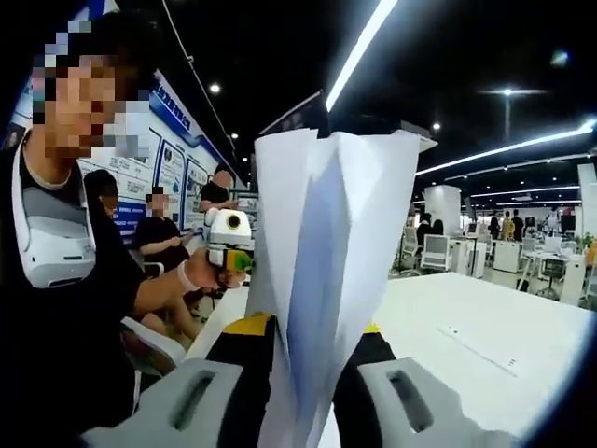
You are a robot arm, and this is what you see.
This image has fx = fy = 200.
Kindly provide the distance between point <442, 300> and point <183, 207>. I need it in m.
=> roughly 2.97 meters
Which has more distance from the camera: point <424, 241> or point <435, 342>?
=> point <424, 241>
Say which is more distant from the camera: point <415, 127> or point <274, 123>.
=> point <415, 127>
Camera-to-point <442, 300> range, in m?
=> roughly 0.53 meters
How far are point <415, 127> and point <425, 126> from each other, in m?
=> roughly 0.29 meters
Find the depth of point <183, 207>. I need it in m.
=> roughly 2.47 meters
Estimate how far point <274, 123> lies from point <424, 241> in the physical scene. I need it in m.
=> roughly 2.70 meters
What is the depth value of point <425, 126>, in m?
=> roughly 2.60 meters
